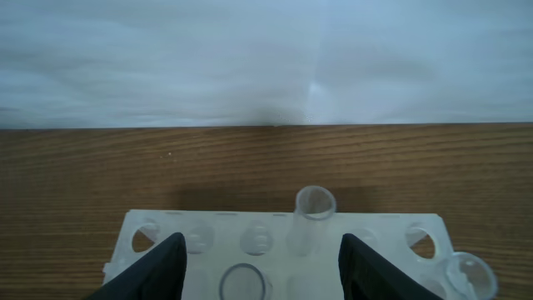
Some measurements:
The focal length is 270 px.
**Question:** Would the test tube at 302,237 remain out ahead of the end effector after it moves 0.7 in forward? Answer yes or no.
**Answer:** yes

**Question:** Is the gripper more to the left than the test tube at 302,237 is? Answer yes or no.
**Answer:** yes

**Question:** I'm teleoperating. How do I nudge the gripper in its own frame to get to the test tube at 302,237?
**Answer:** right: 0.8 in / down: 1.3 in / forward: 1.6 in

